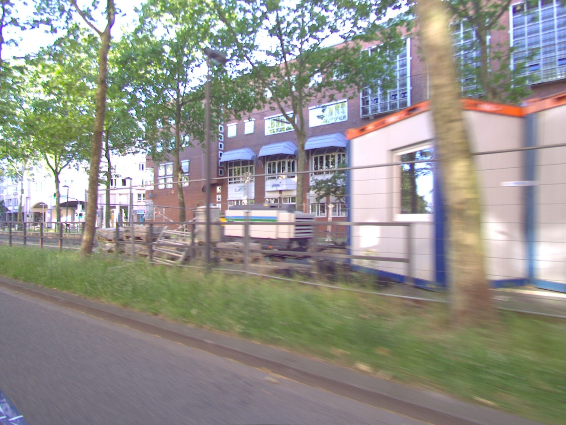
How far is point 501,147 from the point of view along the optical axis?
158 inches

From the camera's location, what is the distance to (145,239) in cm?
942

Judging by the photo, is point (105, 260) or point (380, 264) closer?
point (380, 264)

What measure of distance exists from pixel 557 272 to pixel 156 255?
7.89 meters

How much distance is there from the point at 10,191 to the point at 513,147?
316 ft

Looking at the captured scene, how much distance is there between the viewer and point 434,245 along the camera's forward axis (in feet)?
17.0

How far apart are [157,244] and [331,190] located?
70.5 feet

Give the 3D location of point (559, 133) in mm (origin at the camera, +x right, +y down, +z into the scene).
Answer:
(3928, -1097, 5205)

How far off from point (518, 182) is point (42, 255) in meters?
11.0

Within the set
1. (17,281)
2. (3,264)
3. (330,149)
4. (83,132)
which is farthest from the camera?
(330,149)

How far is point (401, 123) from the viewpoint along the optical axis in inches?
232

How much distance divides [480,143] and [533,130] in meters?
2.21

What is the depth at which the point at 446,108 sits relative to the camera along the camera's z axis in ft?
13.5

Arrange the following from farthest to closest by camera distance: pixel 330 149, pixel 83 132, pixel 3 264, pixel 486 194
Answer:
pixel 330 149
pixel 83 132
pixel 3 264
pixel 486 194

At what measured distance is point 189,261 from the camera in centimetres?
775

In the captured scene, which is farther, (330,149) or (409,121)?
(330,149)

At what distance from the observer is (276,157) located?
36.5 meters

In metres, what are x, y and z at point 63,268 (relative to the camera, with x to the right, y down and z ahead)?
(-4.70, 1.16, 7.37)

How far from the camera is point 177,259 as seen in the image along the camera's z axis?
7978mm

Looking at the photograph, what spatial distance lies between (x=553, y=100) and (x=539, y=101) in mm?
202

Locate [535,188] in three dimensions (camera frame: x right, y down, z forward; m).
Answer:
(3.80, -0.35, 5.49)

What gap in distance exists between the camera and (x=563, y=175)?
518 centimetres

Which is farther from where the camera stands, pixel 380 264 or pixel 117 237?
pixel 117 237
